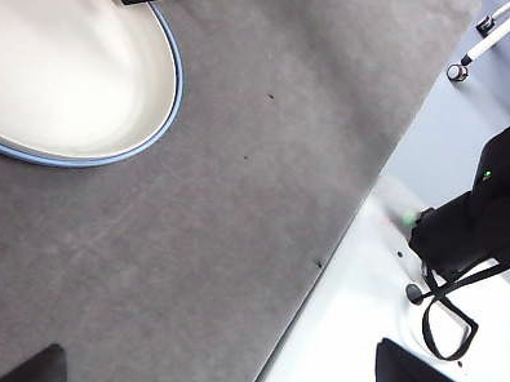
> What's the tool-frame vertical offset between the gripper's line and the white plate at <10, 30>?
2.0 in up
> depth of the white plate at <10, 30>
16.2 in
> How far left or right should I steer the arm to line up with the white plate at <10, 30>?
5.9 in to the left
